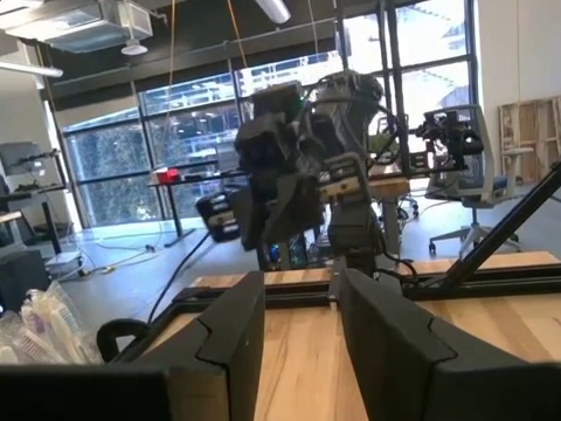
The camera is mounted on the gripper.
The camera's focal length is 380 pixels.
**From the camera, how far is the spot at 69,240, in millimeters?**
4635

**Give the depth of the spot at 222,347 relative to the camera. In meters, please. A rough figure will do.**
0.06

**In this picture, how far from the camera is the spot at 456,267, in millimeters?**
635

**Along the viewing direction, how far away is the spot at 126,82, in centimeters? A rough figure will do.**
463

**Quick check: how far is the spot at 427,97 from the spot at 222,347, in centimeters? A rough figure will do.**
434

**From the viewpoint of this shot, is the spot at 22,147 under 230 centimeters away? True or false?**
False

